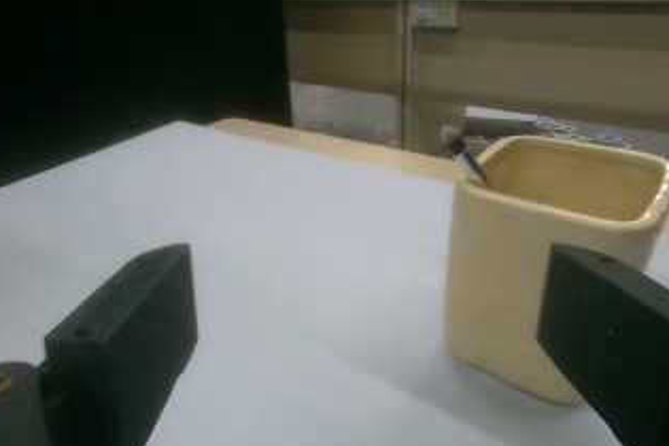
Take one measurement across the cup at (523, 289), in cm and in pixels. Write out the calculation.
True size: about 12.7 cm
Edges: (489, 371), (583, 146)
Size in the image = sqrt((583 - 489)^2 + (371 - 146)^2) = 244 px
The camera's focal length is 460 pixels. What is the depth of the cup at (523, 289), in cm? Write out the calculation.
Depth = focal length * true size / size in the image = 460 * 12.7 / 244 = 23.9 cm
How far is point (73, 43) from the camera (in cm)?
91.4
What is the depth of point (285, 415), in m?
0.242
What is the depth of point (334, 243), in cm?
37.5
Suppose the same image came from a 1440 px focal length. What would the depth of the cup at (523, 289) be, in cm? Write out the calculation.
Depth = focal length * true size / size in the image = 1440 * 12.7 / 244 = 75.0 cm
